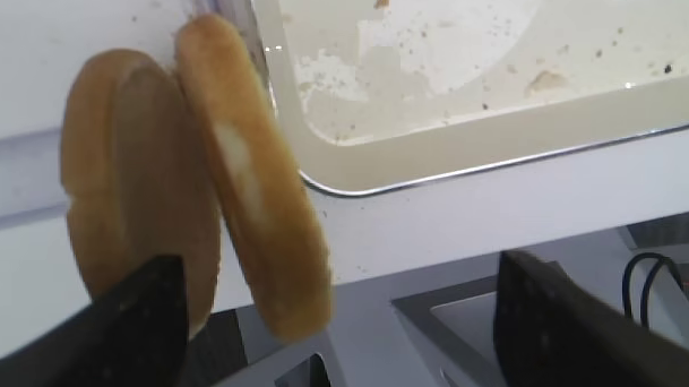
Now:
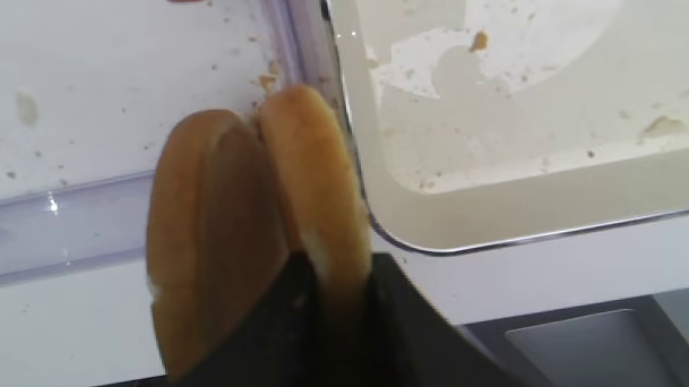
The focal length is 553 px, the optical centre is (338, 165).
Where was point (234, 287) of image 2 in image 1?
[154, 210]
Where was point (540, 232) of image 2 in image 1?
[441, 173]
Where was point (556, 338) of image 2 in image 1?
[475, 312]
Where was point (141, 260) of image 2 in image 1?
[63, 219]
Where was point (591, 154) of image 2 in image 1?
[485, 106]
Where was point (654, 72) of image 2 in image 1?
[535, 31]
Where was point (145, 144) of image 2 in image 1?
[65, 96]
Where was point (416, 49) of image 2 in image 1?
[327, 4]
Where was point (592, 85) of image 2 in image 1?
[483, 42]
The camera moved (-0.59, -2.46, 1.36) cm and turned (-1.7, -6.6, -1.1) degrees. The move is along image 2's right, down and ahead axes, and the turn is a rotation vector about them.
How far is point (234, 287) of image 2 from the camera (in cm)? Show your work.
Match in image 1: (154, 210)
Lens distortion: small
Without the rotation = (154, 210) rotated by (1.7, 6.6, 1.1) degrees = (222, 190)
Disparity in y = 190 - 287 = -97 px
Pixels from centre = 190 - 165 = 25 px
Depth = (focal length * move down - pixels from centre * move ahead) / disparity = (553 * (-2.46) - 25 * 1.36) / (-97) = (-1360.38 - 34) / (-97) = -1394.38 / (-97) = 14.4 cm
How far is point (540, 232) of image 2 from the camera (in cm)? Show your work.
Match in image 1: (441, 173)
Lens distortion: small
Without the rotation = (441, 173) rotated by (1.7, 6.6, 1.1) degrees = (509, 159)
Disparity in y = 159 - 232 = -73 px
Pixels from centre = 159 - 165 = -6 px
Depth = (focal length * move down - pixels from centre * move ahead) / disparity = (553 * (-2.46) - (-6) * 1.36) / (-73) = (-1360.38 - (-8.16)) / (-73) = -1352.22 / (-73) = 18.5 cm
